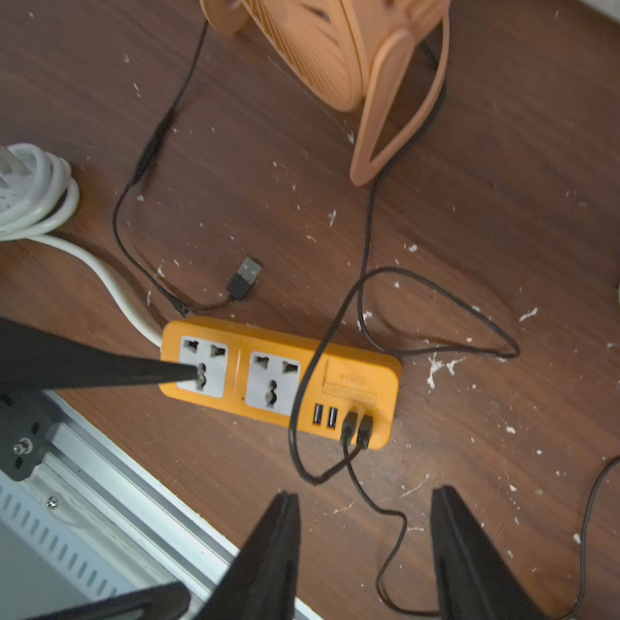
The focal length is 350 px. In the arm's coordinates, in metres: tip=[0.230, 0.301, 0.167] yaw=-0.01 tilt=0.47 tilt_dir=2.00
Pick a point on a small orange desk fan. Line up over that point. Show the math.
Small orange desk fan: pixel (342, 49)
Spot straight below the gripper: (389, 393)
Gap right in the picture ≈ -0.014 m
Gap up in the picture ≈ 0.145 m
Picture right, in the arm's axes = (cos(yaw), sin(yaw)) = (cos(-0.01), sin(-0.01)) = (1.000, -0.010)
Picture up, in the arm's axes = (-sin(yaw), cos(yaw)) = (0.010, 1.000)
Move = gap right × picture right + gap up × picture up = -0.014 × (1.000, -0.010) + 0.145 × (0.010, 1.000) = (-0.013, 0.145) m
Target = tip + move = (0.230, 0.301) + (-0.013, 0.145) = (0.217, 0.446) m
Distance to move = √((-0.013)² + 0.145²) = 0.146 m
Lined up before the move (within 0.02 m)? 0.146 ≥ 0.02, so no
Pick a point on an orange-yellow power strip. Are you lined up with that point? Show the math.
Orange-yellow power strip: pixel (277, 380)
Spot straight below the gripper: (389, 393)
Gap right in the picture ≈ -0.071 m
Gap up in the picture ≈ 0.003 m
Picture right, in the arm's axes = (cos(yaw), sin(yaw)) = (cos(-0.01), sin(-0.01)) = (1.000, -0.010)
Picture up, in the arm's axes = (-sin(yaw), cos(yaw)) = (0.010, 1.000)
Move = gap right × picture right + gap up × picture up = -0.071 × (1.000, -0.010) + 0.003 × (0.010, 1.000) = (-0.071, 0.004) m
Target = tip + move = (0.230, 0.301) + (-0.071, 0.004) = (0.159, 0.305) m
Distance to move = √((-0.071)² + 0.004²) = 0.071 m
Lined up (within 0.02 m)? 0.071 ≥ 0.02, so no
